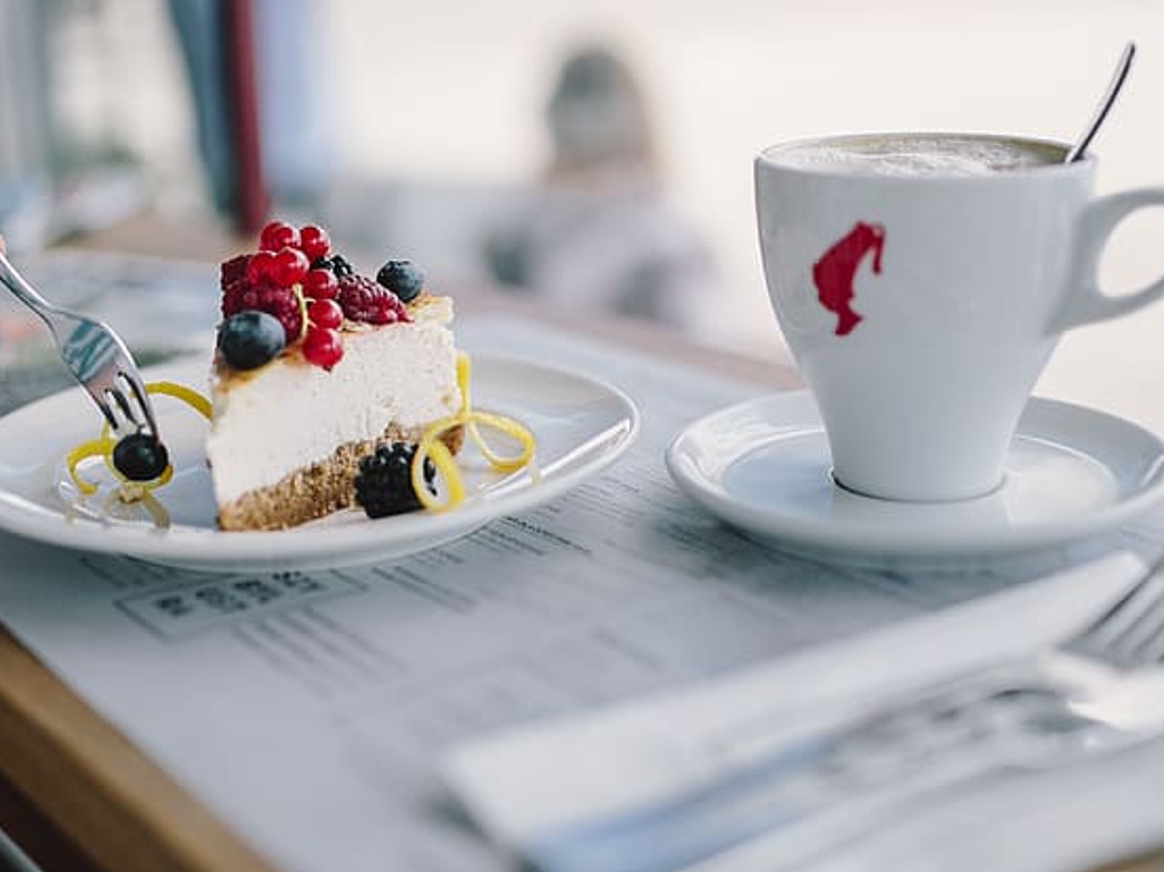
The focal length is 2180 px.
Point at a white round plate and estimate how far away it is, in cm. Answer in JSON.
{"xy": [192, 529], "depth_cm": 57.8}
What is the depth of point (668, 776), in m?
0.43
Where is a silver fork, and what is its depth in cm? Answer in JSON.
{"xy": [880, 752], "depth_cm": 44.6}
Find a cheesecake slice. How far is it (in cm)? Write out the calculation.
Position in the image: (325, 418)
Edges: (213, 487), (451, 338)
Size in pixels = √((451 - 213)² + (487 - 338)²) = 281 px
True size ≈ 7.9 cm
Depth = focal length × true size / size in pixels = 2180 × 7.9 / 281 = 61.3 cm
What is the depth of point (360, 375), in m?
0.63
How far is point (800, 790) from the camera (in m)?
0.43
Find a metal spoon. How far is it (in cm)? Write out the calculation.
Position in the image: (1104, 104)
Edges: (1072, 163), (1133, 41)
Size in pixels = √((1133 - 1072)² + (163 - 41)²) = 136 px
True size ≈ 3.6 cm
Depth = focal length × true size / size in pixels = 2180 × 3.6 / 136 = 57.7 cm
